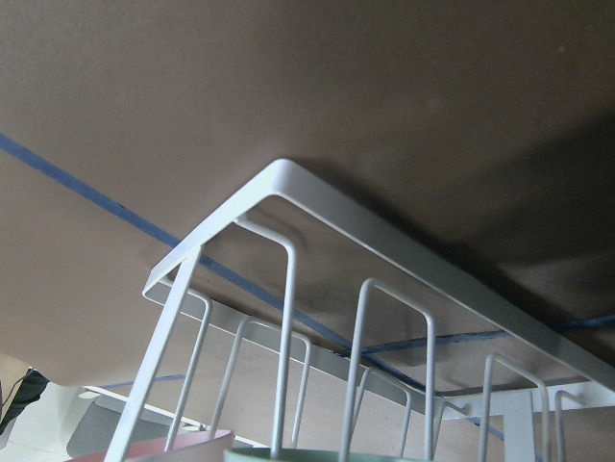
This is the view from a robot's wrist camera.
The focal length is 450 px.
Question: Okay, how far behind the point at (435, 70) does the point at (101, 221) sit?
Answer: Approx. 9.3 cm.

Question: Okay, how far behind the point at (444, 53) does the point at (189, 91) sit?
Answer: Approx. 2.4 cm.

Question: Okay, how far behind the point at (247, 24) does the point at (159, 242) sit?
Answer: Approx. 10.0 cm.

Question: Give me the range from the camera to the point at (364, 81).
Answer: Approx. 11.7 cm.

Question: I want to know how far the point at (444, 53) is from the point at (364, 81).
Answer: Approx. 2.1 cm.

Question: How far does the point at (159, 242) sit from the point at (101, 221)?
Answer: Approx. 2.7 cm.

